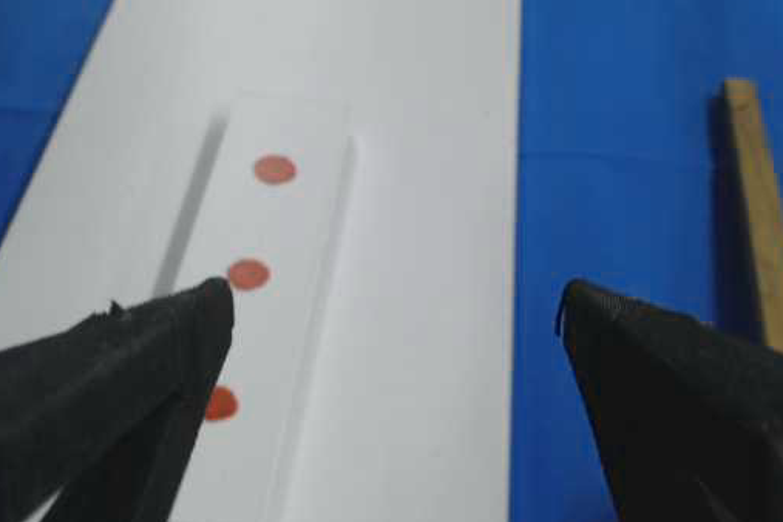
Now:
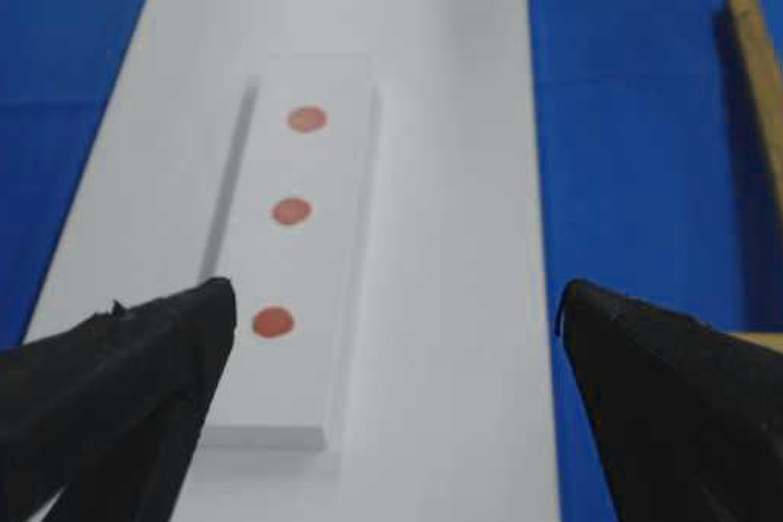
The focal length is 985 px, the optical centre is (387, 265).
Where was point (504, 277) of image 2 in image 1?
[467, 372]
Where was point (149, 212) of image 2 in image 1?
[91, 249]
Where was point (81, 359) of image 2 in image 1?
on the gripper
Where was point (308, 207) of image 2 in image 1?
[266, 272]
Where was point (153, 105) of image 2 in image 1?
[109, 126]
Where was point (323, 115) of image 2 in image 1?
[292, 167]
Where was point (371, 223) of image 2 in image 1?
[331, 292]
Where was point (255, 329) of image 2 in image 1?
hidden
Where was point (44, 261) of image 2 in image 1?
out of view
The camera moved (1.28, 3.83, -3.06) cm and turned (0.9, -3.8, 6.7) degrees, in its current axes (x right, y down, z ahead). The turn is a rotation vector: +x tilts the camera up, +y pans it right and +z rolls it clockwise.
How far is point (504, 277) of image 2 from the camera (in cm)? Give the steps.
Match in image 1: (467, 372)
Lens distortion: small
Corrected for the turn = (467, 372) rotated by (-0.9, 3.8, -6.7) degrees = (546, 375)
Disparity in y = 375 - 277 = 98 px
Pixels from centre = 375 - 265 = 110 px
Depth = (focal length * move down - pixels from centre * move ahead) / disparity = (985 * 3.83 - 110 * (-3.06)) / 98 = (3772.55 - (-336.6)) / 98 = 4109.15 / 98 = 41.9 cm
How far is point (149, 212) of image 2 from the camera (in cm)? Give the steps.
Match in image 1: (91, 249)
Lens distortion: small
Corrected for the turn = (91, 249) rotated by (-0.9, 3.8, -6.7) degrees = (162, 295)
Disparity in y = 295 - 212 = 83 px
Pixels from centre = 295 - 265 = 30 px
Depth = (focal length * move down - pixels from centre * move ahead) / disparity = (985 * 3.83 - 30 * (-3.06)) / 83 = (3772.55 - (-91.8)) / 83 = 3864.35 / 83 = 46.6 cm
